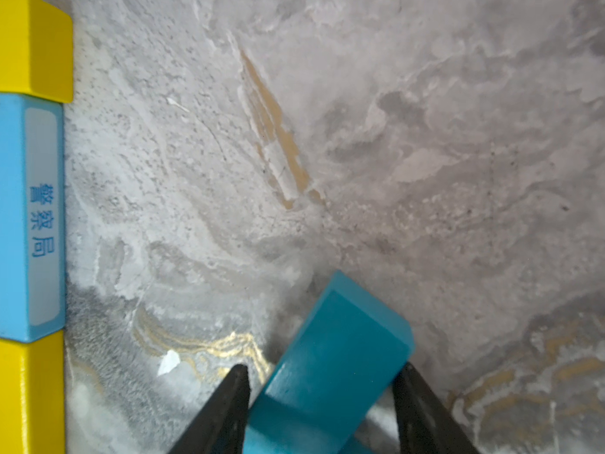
sideways + vertical offset from gripper axis to the blue block at 13,124
Give it in cm. Count left and down as positive.
10.9, -6.9
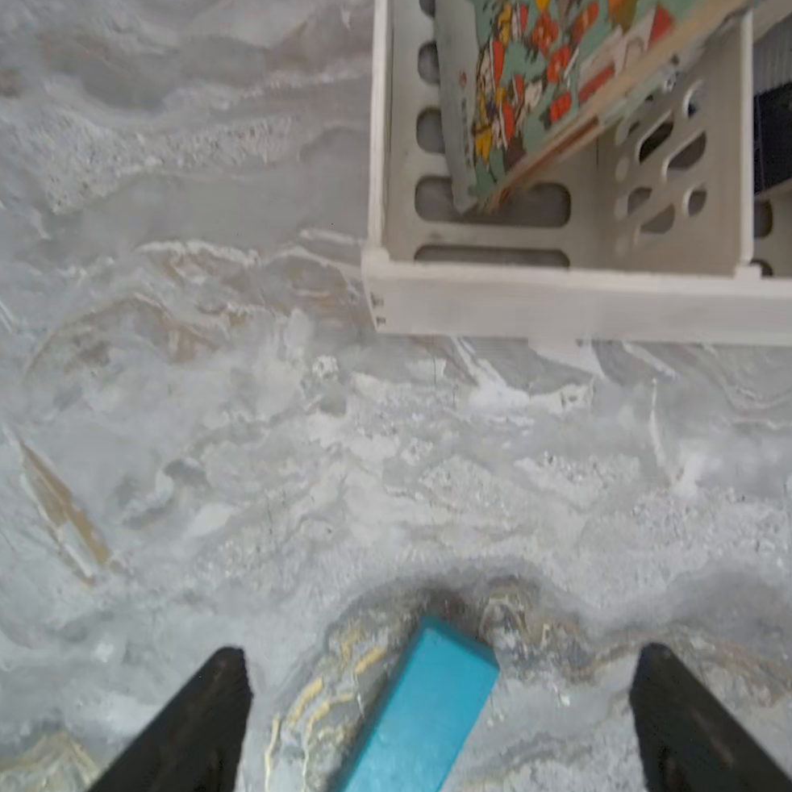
sideways + vertical offset from gripper axis to the blue block at 393,775
Give it in cm. Positive means left and down.
1.8, 10.6
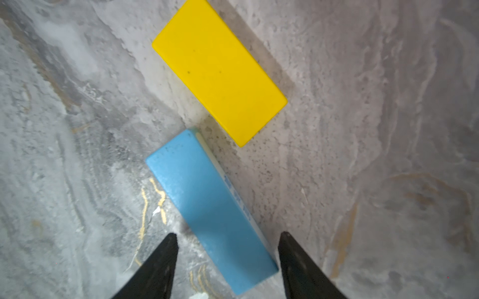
sideways + vertical offset from gripper axis to the long yellow block at 197,44
Give it in cm. Use signs: + is left and down.
1.5, -9.3
